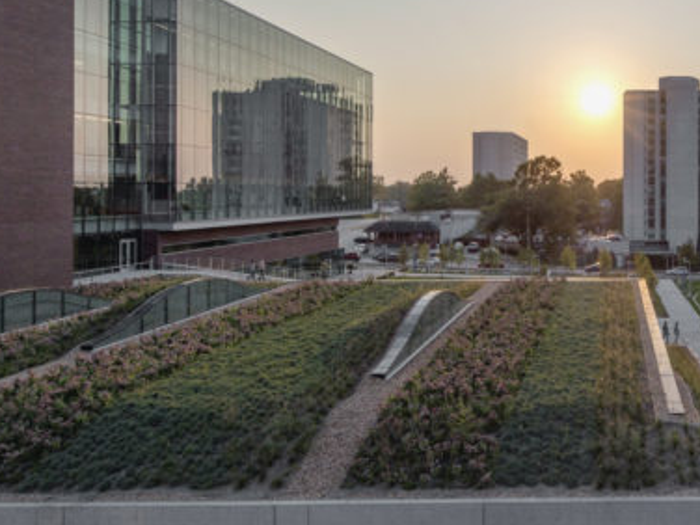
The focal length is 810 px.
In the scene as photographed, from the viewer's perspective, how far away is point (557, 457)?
47.2ft

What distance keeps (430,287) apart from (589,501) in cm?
2397

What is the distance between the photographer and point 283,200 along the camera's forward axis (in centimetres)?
5457

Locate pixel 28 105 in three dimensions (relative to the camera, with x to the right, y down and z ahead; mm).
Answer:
(-13208, -6547, 34907)

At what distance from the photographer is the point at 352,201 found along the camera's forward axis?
6594cm

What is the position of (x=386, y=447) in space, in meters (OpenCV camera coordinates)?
(0.69, 3.38, 14.97)

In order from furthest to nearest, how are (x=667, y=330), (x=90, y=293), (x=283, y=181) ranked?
(x=283, y=181) > (x=667, y=330) > (x=90, y=293)

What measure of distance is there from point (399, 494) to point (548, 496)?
247 centimetres

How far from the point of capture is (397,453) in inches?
584

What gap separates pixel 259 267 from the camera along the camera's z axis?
168 ft

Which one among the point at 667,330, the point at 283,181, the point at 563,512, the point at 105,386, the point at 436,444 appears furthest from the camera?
the point at 283,181

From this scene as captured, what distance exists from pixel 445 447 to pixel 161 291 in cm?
1539

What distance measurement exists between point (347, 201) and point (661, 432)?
50702mm

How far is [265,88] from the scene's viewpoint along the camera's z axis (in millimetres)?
52893

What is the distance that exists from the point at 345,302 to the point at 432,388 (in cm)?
1417

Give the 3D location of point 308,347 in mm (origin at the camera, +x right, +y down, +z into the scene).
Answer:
(-1131, 2382, 23224)

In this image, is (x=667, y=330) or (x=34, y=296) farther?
(x=667, y=330)

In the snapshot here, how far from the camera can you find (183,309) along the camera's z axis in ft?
92.7

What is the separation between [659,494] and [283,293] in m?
20.8

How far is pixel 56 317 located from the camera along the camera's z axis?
28712mm

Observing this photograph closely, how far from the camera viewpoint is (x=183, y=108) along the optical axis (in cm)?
4423

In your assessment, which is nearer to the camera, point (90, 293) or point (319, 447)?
point (319, 447)
